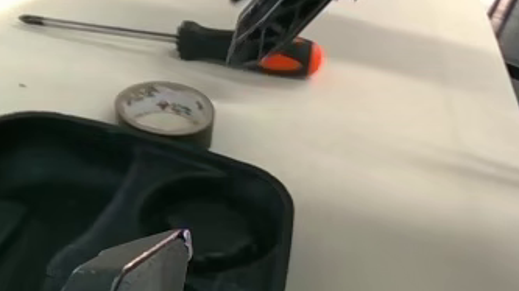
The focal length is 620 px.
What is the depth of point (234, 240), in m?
0.253
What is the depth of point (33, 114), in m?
0.272
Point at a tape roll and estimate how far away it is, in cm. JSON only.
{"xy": [175, 111], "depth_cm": 32.0}
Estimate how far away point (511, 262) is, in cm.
31.0
